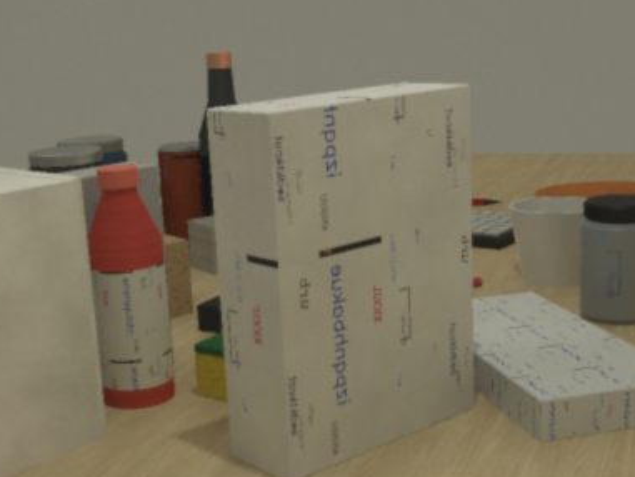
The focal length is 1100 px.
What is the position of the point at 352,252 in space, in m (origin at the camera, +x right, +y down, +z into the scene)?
(0.021, 0.009, 0.675)

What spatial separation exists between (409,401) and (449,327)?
2.28 inches

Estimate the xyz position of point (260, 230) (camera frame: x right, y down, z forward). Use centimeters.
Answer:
(-3.3, -0.4, 64.2)

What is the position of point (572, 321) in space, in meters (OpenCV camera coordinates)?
(0.200, 0.065, 0.868)

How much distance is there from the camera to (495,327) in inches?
33.87

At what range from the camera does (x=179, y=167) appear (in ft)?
4.312

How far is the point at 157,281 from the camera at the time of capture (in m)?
0.795

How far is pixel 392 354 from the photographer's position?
2.331ft

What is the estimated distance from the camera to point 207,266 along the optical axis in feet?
3.940

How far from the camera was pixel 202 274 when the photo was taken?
119.8cm

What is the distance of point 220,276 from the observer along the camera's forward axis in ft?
2.234

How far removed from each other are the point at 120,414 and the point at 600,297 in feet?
1.379

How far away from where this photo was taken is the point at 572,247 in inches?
41.77

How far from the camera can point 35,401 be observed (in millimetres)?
703
